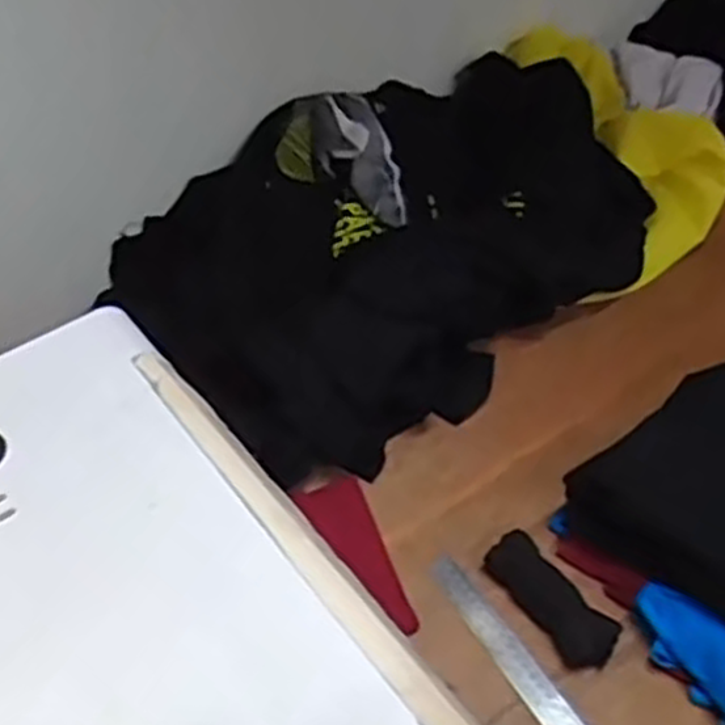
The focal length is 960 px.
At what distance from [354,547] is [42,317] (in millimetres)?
450

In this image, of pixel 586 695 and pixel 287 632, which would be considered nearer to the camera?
pixel 287 632

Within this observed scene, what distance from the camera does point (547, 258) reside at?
1.069 m

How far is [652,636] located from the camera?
78.8 centimetres

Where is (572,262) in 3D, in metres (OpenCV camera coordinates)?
(0.234, -0.111, 1.072)

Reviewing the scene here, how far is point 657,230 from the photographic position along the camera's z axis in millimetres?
1132

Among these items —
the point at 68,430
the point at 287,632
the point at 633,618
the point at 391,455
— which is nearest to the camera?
the point at 287,632

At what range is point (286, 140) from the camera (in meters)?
0.999

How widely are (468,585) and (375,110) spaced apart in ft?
1.665

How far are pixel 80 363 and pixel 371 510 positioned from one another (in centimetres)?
29.6

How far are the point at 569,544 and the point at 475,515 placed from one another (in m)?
0.089

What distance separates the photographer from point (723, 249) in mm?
1103

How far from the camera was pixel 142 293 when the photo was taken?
0.981 m

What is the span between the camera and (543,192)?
1.065 metres

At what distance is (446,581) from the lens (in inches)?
32.79

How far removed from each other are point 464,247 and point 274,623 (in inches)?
18.88

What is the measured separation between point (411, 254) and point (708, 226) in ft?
1.195

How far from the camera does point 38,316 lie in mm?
1052

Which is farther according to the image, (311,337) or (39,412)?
(311,337)

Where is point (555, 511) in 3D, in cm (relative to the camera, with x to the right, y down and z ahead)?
(17.5, 13.6, 87.2)

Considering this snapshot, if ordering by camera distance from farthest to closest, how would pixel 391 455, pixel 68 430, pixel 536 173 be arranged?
pixel 536 173
pixel 391 455
pixel 68 430

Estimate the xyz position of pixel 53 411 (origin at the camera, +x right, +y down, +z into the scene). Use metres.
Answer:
(-0.235, 0.037, 0.729)

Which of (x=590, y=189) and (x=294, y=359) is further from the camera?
(x=590, y=189)
